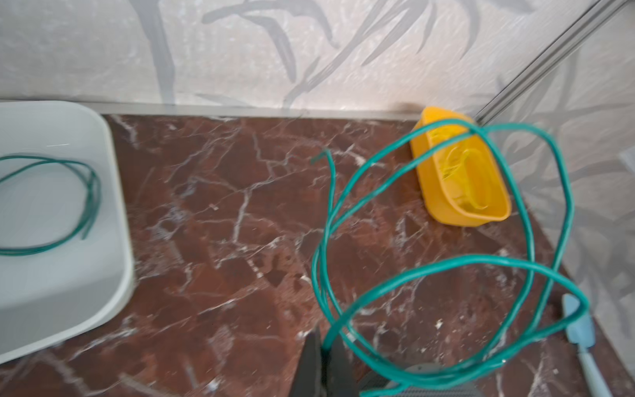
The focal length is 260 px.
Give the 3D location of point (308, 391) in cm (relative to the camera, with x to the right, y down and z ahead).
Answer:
(-0.2, 4.6, 6.6)

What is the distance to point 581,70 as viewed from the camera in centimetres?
57.3

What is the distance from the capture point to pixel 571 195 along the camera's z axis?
1.941 feet

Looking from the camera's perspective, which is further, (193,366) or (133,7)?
(133,7)

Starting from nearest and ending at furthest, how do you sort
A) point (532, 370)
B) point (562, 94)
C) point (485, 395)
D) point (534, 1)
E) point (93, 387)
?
point (93, 387)
point (485, 395)
point (532, 370)
point (534, 1)
point (562, 94)

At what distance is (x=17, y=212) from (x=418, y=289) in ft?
1.739

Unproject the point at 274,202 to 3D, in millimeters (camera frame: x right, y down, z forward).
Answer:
(-66, 6, 413)

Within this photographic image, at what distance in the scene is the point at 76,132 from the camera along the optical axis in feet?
1.076

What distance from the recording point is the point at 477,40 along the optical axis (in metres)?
0.533

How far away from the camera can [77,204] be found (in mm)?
323

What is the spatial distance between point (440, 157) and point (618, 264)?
0.442 meters

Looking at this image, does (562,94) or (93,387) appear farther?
(562,94)

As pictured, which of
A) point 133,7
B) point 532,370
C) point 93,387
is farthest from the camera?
point 532,370

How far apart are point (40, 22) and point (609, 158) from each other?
0.991m

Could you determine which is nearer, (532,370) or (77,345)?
(77,345)

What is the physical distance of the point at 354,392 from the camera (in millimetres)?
66

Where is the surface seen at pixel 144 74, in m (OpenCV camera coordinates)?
(-0.258, -0.173, 0.401)

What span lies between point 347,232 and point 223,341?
0.226 meters

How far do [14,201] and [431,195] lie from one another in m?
0.586

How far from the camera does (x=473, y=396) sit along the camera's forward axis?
30.9 centimetres

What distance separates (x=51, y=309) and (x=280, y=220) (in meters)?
0.261

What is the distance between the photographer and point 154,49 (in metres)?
0.376

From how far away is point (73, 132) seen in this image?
12.89 inches
